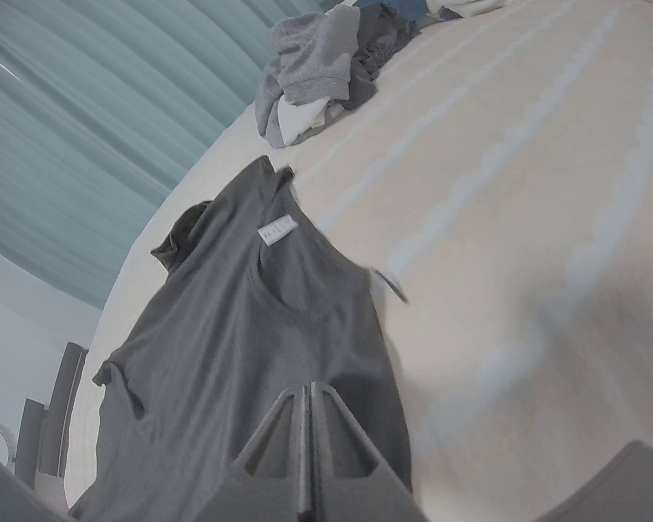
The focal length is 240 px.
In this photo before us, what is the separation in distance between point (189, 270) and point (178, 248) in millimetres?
34

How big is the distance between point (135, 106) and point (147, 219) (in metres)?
0.799

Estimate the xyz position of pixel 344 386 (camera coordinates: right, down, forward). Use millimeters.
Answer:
(10, 64, 112)

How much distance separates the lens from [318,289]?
0.506 ft

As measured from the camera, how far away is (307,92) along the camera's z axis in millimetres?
239

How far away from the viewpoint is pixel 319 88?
230mm

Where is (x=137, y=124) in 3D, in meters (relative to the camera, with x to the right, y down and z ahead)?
(-1.124, -0.847, 1.037)

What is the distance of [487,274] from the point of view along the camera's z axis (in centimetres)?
9.9

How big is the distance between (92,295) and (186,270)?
249.9cm

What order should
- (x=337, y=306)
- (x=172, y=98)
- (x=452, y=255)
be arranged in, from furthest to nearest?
(x=172, y=98)
(x=337, y=306)
(x=452, y=255)

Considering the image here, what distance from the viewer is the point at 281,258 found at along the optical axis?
181 millimetres

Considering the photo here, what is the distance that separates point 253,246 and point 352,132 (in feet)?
0.530

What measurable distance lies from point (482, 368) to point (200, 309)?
245 mm

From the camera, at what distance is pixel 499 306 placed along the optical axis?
0.295 ft

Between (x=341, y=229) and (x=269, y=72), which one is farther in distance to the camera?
(x=269, y=72)

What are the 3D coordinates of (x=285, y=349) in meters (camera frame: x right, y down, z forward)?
(-0.027, 0.059, 0.149)

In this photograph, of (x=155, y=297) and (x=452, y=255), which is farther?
(x=155, y=297)

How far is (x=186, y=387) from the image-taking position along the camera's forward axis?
18.5 cm

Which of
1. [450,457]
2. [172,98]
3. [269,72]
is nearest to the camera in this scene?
[450,457]

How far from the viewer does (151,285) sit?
0.419m

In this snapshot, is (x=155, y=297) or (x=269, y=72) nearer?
(x=155, y=297)

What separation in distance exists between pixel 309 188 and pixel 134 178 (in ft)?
5.519

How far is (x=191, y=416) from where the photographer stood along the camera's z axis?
0.169 metres
